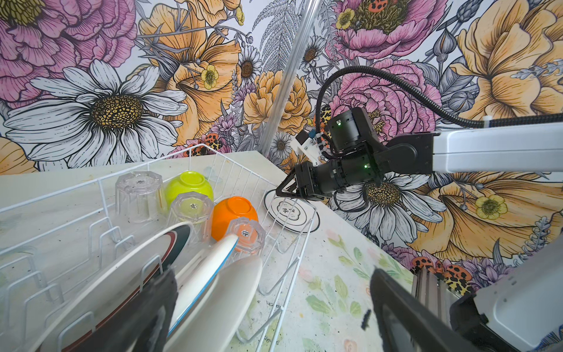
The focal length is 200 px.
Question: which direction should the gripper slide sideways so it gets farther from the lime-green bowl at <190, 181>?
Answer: right

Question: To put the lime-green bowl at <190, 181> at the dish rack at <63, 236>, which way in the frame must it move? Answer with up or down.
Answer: down

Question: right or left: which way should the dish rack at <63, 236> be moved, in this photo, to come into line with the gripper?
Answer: right

